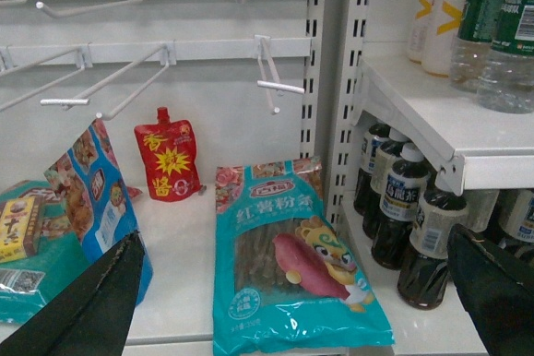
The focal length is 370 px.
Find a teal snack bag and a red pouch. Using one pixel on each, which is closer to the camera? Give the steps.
Teal snack bag: pixel (291, 259), depth ≈ 47.8 cm
Red pouch: pixel (171, 155), depth ≈ 64.3 cm
Comparison: 47.8 < 64.3
Closer to the camera: teal snack bag
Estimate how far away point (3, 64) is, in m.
0.574
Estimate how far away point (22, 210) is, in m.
0.521
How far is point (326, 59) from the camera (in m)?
0.656
